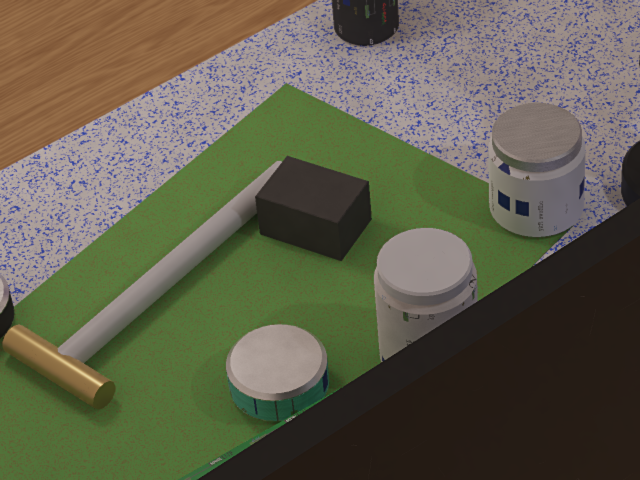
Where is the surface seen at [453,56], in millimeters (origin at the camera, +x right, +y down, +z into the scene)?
(132, -182, 2015)

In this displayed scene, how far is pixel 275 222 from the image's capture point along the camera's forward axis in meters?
1.83

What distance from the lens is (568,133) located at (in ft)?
5.84

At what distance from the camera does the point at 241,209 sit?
1.85 m

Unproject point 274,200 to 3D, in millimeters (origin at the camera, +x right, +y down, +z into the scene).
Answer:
(-41, -35, 1814)

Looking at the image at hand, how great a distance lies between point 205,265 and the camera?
1831 millimetres

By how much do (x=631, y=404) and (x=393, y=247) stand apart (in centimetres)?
54.3

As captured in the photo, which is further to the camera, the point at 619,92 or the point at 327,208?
the point at 619,92

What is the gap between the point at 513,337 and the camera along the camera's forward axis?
3.361ft

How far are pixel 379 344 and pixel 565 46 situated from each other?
453 millimetres

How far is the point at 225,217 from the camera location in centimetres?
183.8

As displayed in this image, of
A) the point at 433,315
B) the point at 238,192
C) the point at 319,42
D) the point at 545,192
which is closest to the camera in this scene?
the point at 433,315

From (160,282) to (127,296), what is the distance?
3.4 cm

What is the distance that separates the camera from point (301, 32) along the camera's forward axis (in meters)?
2.06

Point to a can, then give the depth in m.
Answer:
(277,372), 1.687 m

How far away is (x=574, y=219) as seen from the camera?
5.979 feet

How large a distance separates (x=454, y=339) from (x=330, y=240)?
0.81 meters
